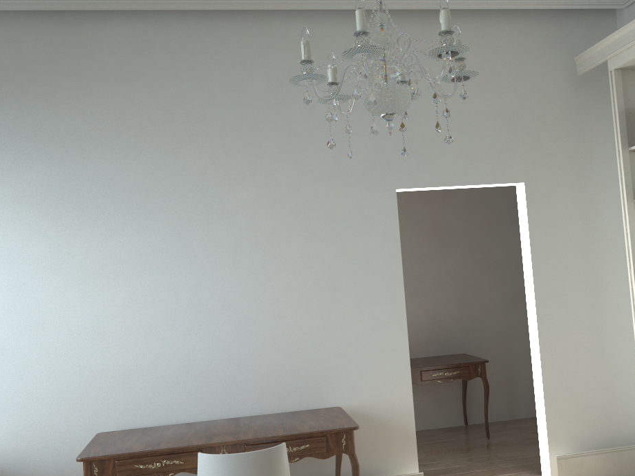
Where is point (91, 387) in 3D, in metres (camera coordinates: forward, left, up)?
(3.63, 1.34, -0.89)

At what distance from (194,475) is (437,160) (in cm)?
252

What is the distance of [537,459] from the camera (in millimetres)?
4500

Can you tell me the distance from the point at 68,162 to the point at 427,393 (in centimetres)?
367

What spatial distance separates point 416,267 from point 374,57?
13.2ft

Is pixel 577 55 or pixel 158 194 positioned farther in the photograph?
pixel 577 55

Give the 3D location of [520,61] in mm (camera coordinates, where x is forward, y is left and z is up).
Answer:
(4222, -1395, 1214)

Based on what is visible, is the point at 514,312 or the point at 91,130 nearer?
the point at 91,130

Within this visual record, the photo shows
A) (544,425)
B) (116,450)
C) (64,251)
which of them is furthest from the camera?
(544,425)

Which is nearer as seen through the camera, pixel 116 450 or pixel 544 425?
pixel 116 450

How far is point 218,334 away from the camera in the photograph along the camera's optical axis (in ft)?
12.4

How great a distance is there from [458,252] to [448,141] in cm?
384

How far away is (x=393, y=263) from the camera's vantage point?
13.1 ft

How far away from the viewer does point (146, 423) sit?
3665mm

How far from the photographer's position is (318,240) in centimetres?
391

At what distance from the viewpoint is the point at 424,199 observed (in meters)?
5.74

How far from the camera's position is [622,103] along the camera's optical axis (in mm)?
3847

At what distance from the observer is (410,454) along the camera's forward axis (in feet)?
12.8

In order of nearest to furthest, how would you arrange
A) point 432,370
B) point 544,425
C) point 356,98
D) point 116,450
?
1. point 356,98
2. point 116,450
3. point 544,425
4. point 432,370

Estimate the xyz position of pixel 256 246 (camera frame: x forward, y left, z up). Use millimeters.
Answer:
(3847, 386, -52)

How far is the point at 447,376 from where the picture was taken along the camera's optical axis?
5.09 metres

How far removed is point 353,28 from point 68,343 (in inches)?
105

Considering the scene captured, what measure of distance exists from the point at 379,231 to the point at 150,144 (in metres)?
1.54
